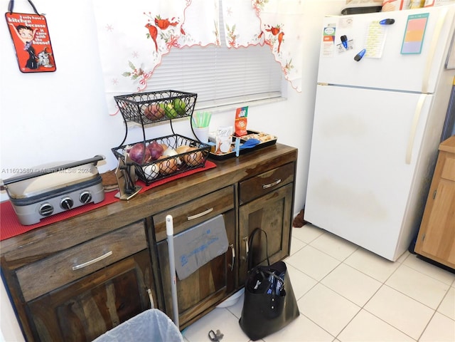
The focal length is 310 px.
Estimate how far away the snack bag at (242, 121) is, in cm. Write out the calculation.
Opposite edges: (242, 106), (240, 136)
Real span ~ 17.6 cm
Span in pixels = sqrt((242 - 240)**2 + (136 - 106)**2) = 30 px
Depth = focal length * real span / span in pixels = 310 * 17.6 / 30 = 181.9 cm
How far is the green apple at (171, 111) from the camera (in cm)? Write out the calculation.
Opposite edges: (165, 104), (174, 118)
Real span ~ 7.5 cm
Span in pixels = sqrt((174 - 165)**2 + (118 - 104)**2) = 17 px
Depth = focal length * real span / span in pixels = 310 * 7.5 / 17 = 136.8 cm
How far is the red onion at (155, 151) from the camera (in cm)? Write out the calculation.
Opposite edges: (153, 140), (158, 158)
Real span ~ 8.4 cm
Span in pixels = sqrt((158 - 153)**2 + (158 - 140)**2) = 19 px
Depth = focal length * real span / span in pixels = 310 * 8.4 / 19 = 137.1 cm
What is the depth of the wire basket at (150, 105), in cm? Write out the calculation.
Opposite edges: (118, 109), (197, 99)
Real span ~ 34.7 cm
Span in pixels = sqrt((197 - 118)**2 + (109 - 99)**2) = 80 px
Depth = focal length * real span / span in pixels = 310 * 34.7 / 80 = 134.5 cm
